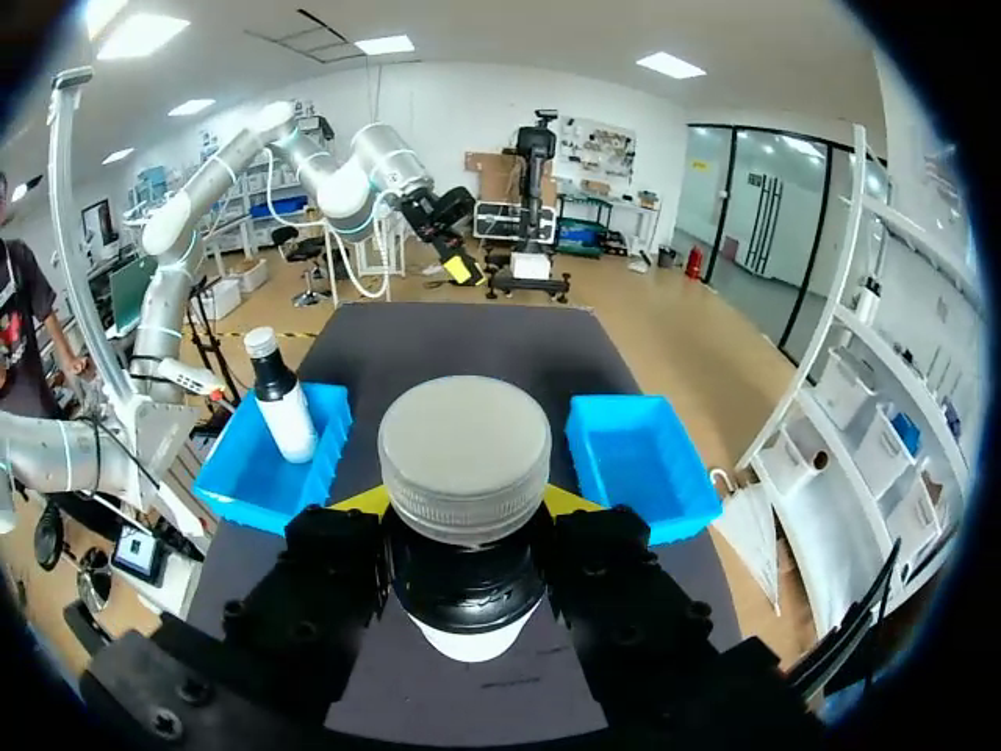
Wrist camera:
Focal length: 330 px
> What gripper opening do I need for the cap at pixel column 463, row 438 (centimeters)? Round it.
I'd put it at 4 cm.
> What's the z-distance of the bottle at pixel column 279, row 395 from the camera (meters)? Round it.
0.34 m.
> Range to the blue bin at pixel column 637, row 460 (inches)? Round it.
18 in, roughly.
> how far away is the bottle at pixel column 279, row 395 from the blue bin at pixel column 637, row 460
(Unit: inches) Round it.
20 in or so.
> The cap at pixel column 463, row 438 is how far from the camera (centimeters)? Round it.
Its depth is about 8 cm.
